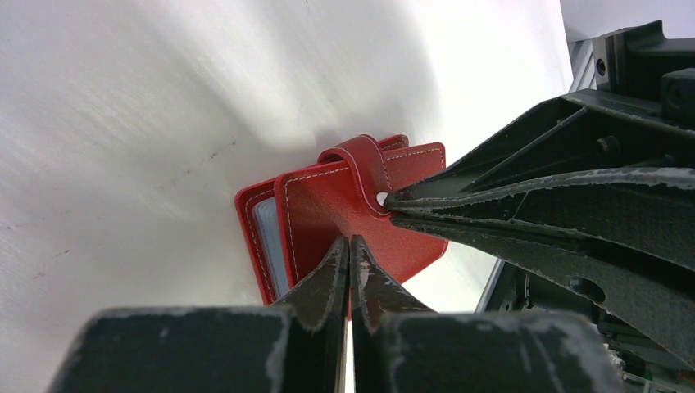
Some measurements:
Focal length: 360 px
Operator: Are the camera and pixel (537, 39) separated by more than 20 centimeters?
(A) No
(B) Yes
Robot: B
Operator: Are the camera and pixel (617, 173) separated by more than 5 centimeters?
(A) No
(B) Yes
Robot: B
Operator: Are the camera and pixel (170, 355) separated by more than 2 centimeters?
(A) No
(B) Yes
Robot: B
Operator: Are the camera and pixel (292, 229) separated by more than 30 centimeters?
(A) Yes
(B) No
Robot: B
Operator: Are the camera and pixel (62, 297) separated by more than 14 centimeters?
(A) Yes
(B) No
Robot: B
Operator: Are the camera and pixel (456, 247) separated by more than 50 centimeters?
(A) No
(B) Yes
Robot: A
